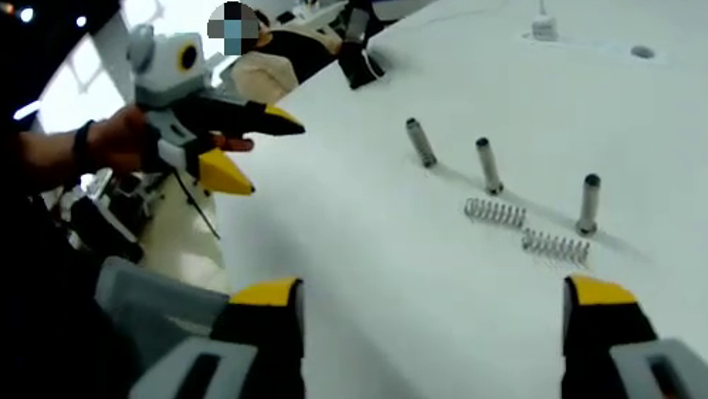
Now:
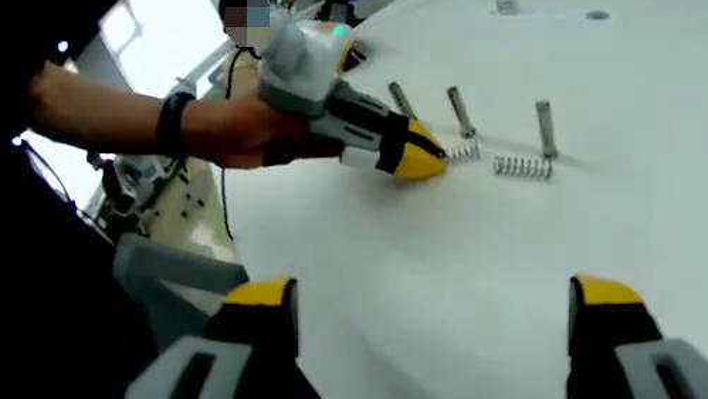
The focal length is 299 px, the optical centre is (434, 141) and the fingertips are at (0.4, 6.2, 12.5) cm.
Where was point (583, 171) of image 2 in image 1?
[622, 251]
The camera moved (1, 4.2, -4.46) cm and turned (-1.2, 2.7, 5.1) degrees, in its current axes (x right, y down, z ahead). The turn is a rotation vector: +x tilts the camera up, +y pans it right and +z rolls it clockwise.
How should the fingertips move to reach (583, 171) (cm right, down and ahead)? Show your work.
In image 1: (622, 251)
Lens distortion: too large to triangulate
Estimated depth: about 22.7 cm
Right of the camera: about 12.5 cm
Down from the camera: about 2.5 cm
From the fingertips = (right, down, depth) - fingertips = (12.5, 2.5, 22.7) - (0.4, 6.2, 12.5) = (12.1, -3.7, 10.2) cm
Between the fingers? no
